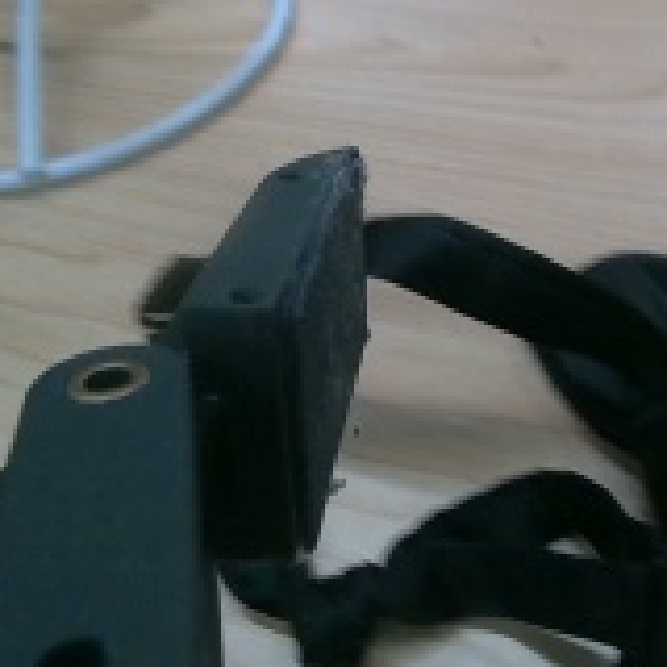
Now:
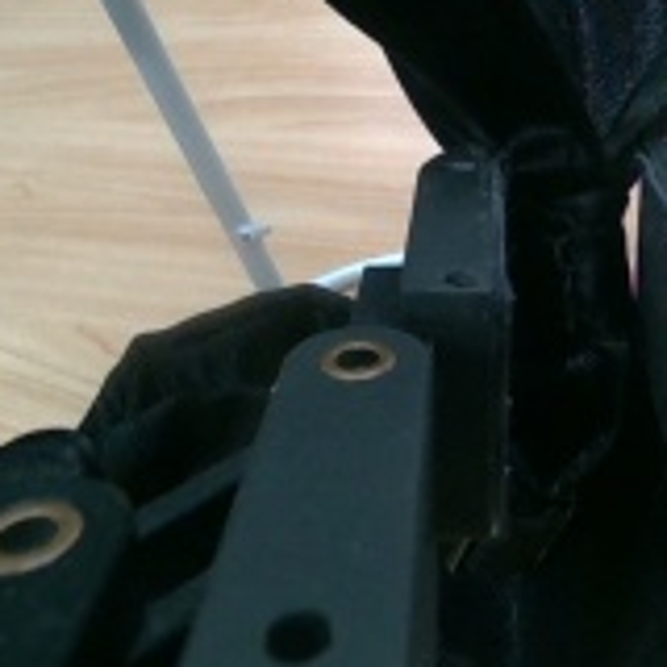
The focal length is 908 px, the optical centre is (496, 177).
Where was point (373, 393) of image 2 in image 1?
on the gripper
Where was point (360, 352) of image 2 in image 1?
on the gripper
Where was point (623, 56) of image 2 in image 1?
out of view
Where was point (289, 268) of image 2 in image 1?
out of view
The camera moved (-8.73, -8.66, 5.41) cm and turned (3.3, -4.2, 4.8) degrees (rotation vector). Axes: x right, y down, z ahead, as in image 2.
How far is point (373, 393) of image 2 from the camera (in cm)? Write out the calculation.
In image 1: it moves with the camera, so can't triangulate
Estimated depth ≈ 6.7 cm
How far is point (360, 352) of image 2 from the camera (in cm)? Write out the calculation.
In image 1: it moves with the camera, so can't triangulate
Estimated depth ≈ 7.3 cm
